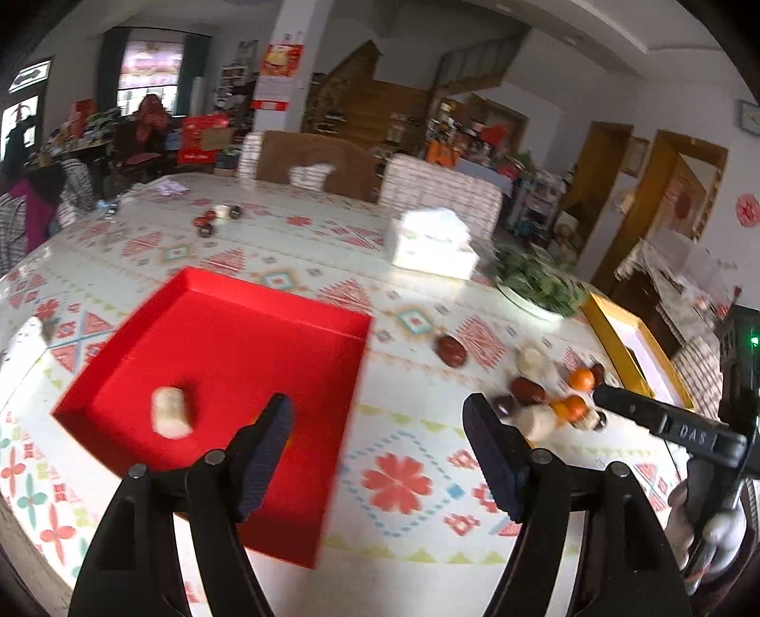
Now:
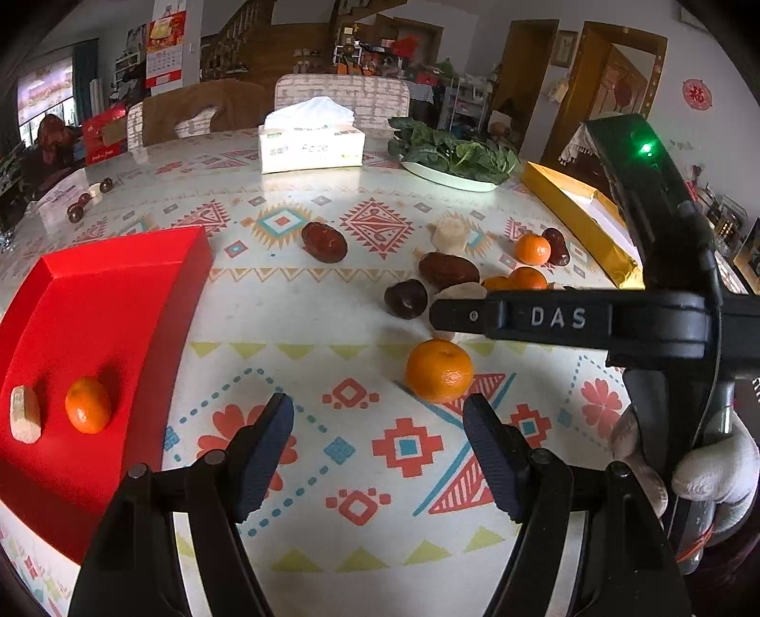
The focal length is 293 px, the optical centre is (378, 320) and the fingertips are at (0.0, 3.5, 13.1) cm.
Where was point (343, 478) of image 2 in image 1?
[455, 507]
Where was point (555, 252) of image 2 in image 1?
[595, 382]
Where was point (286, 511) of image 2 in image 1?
[421, 523]
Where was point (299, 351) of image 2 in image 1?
[434, 427]
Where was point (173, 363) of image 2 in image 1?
[347, 416]
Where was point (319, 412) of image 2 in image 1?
[445, 467]
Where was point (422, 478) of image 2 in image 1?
[497, 514]
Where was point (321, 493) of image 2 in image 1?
[442, 515]
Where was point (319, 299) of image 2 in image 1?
[447, 394]
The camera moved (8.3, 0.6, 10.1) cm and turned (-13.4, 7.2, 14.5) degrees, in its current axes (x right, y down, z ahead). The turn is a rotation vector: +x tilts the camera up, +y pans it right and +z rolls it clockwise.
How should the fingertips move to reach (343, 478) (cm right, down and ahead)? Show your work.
Match in image 1: (455, 507)
Lens distortion: too large to triangulate
Estimated depth ≈ 12.9 cm
Right of the camera ≈ -1.7 cm
Down from the camera ≈ 7.9 cm
From the fingertips = (right, down, depth) - fingertips = (-1.7, 7.9, 12.9) - (0.0, 3.5, 13.1) = (-1.7, 4.4, -0.2) cm
Is that point where the fingertips would close? no
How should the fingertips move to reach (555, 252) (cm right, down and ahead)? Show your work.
Match in image 1: (595, 382)
Lens distortion: too large to triangulate
Estimated depth ≈ 27.5 cm
Right of the camera ≈ 19.5 cm
Down from the camera ≈ -7.5 cm
From the fingertips = (right, down, depth) - fingertips = (19.5, -7.5, 27.5) - (0.0, 3.5, 13.1) = (19.5, -11.0, 14.4) cm
Is that point where the fingertips would close? no
